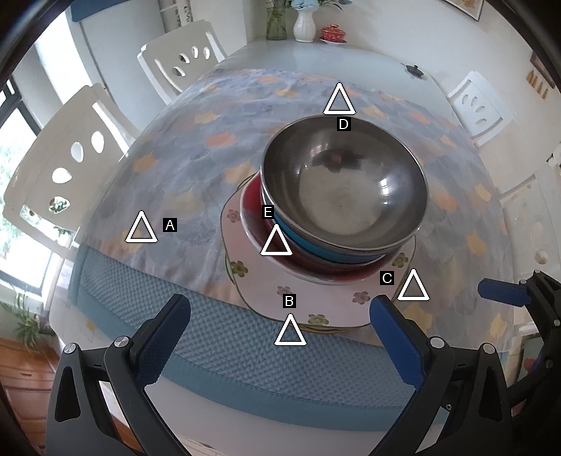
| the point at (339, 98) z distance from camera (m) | 0.378 |
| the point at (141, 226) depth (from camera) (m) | 0.257 |
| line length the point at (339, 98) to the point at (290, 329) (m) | 0.438 |
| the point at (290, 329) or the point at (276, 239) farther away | point at (290, 329) |
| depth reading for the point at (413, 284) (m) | 0.220 |
